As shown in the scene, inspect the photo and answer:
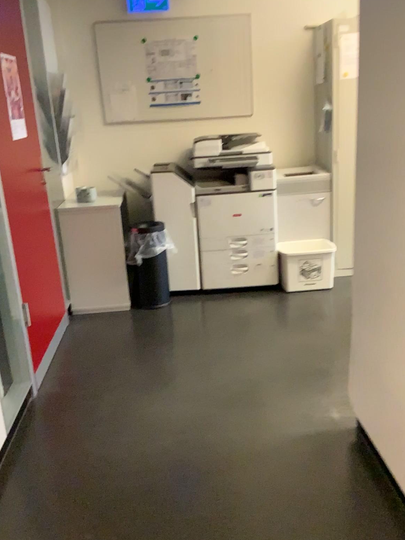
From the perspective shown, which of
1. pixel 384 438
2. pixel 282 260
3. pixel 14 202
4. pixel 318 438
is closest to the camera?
pixel 384 438

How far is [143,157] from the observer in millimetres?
4602

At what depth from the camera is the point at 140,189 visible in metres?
4.57

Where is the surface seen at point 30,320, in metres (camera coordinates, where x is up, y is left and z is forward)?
(-0.26, 0.89, 2.89)

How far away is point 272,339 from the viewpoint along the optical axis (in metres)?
3.38

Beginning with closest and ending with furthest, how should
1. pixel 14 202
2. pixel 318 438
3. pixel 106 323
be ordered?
pixel 318 438 < pixel 14 202 < pixel 106 323

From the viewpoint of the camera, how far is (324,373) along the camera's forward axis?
115 inches

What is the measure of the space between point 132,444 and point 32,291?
3.34ft

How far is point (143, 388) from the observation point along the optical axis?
2894mm

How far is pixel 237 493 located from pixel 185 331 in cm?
160

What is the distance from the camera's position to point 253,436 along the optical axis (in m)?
2.41

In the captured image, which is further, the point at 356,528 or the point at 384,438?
the point at 384,438

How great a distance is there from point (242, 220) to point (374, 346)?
7.05 feet

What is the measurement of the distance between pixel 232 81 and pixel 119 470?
3.26 meters

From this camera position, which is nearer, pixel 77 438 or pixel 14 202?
pixel 77 438

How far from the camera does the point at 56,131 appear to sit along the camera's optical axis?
404 cm

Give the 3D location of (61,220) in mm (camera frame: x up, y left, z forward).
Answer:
(340, 977, 3879)

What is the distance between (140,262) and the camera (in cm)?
391

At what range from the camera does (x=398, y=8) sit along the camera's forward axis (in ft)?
5.34

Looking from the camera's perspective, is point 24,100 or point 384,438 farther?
point 24,100

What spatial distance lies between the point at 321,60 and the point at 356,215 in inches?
113

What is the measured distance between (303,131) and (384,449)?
3165 mm

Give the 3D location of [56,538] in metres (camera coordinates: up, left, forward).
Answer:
(-0.92, 0.50, 1.92)
